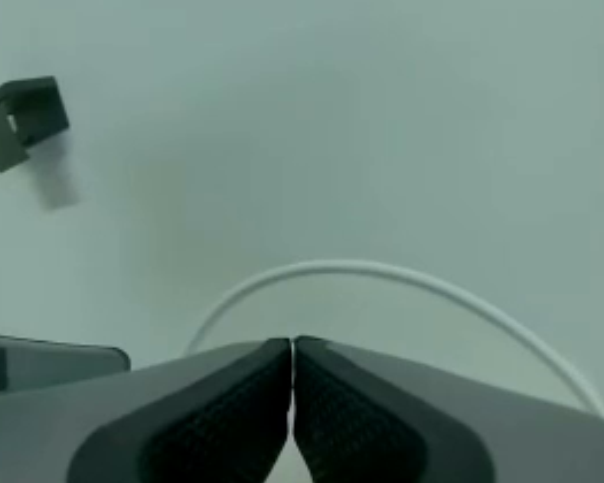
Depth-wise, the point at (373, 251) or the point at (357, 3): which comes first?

Weighing the point at (373, 251) against the point at (357, 3) for camera distance, the nearer is the point at (357, 3).

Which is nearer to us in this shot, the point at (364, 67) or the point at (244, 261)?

Of the point at (364, 67) and the point at (244, 261), the shallower in depth is the point at (364, 67).

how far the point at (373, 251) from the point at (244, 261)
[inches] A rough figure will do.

distance from the point at (373, 251) to the point at (244, 261) is roughly 8 in

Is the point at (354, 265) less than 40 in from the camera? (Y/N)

Y

